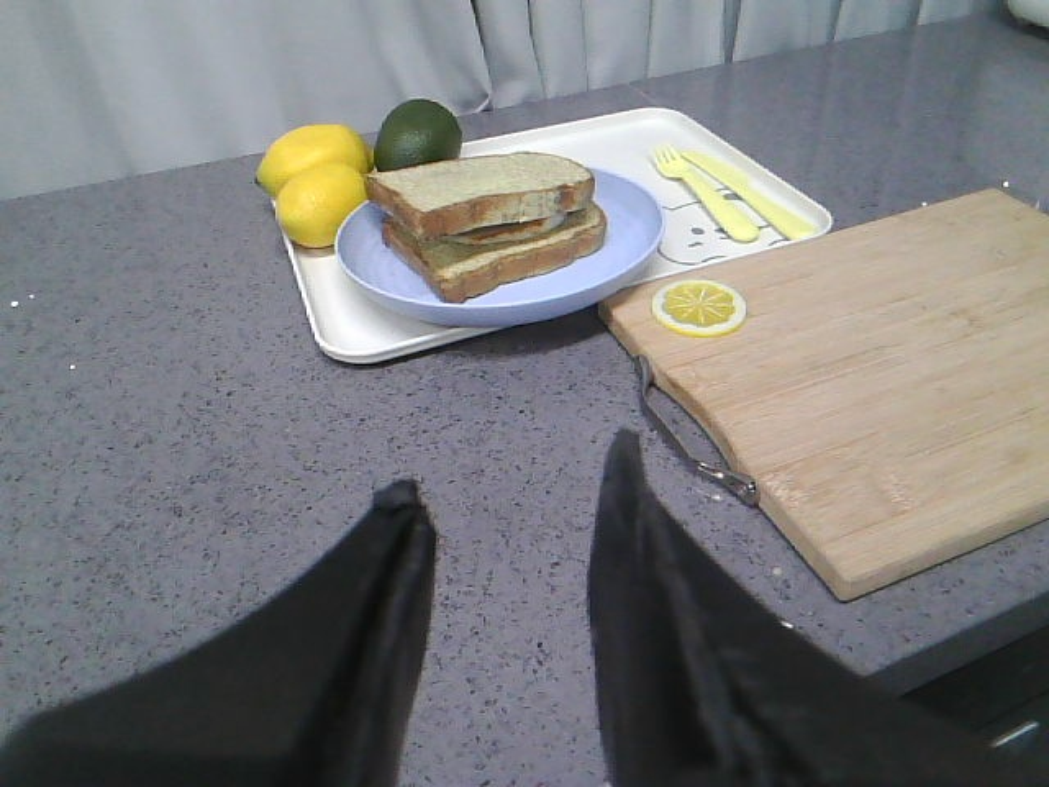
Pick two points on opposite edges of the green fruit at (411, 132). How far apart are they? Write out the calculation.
Actual size ≈ 6.5 cm
Edge pixels: (377, 139), (457, 124)
Apparent size = √((457 - 377)² + (139 - 124)²) = 81 px
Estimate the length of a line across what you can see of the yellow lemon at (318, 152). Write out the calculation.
Actual size ≈ 8.3 cm
Edge pixels: (258, 168), (365, 141)
Apparent size = √((365 - 258)² + (168 - 141)²) = 110 px
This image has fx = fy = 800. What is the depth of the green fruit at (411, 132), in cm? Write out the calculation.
Distance from the camera = focal length × actual size / apparent size = 800 × 6.5 / 81 = 64.2 cm
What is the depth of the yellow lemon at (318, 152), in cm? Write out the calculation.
Distance from the camera = focal length × actual size / apparent size = 800 × 8.3 / 110 = 60.4 cm
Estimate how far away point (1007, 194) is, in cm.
59.0
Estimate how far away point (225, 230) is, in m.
0.633
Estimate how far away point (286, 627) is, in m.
0.076
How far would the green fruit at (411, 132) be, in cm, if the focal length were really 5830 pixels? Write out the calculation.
Distance from the camera = focal length × actual size / apparent size = 5830 × 6.5 / 81 = 467.8 cm
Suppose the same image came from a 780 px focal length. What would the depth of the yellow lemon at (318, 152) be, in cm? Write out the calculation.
Distance from the camera = focal length × actual size / apparent size = 780 × 8.3 / 110 = 58.9 cm
